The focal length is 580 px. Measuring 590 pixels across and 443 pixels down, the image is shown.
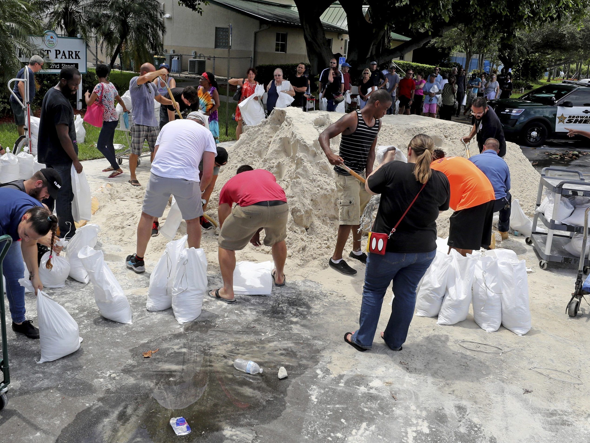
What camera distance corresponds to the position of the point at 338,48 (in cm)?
3277

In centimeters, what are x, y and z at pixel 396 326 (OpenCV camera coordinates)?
(77, 79, 439)

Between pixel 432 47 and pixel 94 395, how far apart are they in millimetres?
40134

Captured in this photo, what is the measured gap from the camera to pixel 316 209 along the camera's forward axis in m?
6.83

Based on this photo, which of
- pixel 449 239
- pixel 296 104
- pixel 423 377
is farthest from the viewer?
pixel 296 104

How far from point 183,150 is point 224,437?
8.94 ft

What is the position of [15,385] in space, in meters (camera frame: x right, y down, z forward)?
(-1.78, 1.04, 3.69)

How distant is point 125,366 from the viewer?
4.00m

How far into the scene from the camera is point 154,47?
1012 inches

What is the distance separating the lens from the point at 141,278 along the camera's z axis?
5.50 m

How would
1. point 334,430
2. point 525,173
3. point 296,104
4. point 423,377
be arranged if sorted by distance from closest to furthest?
point 334,430 → point 423,377 → point 525,173 → point 296,104

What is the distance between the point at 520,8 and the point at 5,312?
52.6 ft

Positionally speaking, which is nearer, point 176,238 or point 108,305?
point 108,305

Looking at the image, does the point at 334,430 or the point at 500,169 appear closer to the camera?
the point at 334,430

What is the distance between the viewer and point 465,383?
4.08 meters

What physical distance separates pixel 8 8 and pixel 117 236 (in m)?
9.30

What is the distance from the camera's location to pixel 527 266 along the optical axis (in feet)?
21.7

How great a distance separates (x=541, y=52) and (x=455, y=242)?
38085mm

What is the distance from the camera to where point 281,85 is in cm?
1165

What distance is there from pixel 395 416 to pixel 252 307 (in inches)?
69.8

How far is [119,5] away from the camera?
23.9m

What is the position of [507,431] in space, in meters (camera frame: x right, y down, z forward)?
(1.31, 1.29, 3.58)
